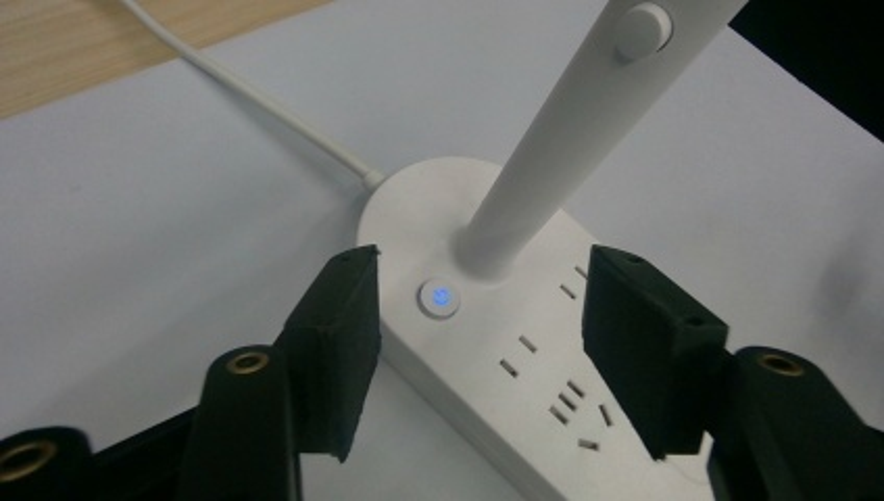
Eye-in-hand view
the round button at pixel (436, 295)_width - 16mm
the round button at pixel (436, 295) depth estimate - 170mm
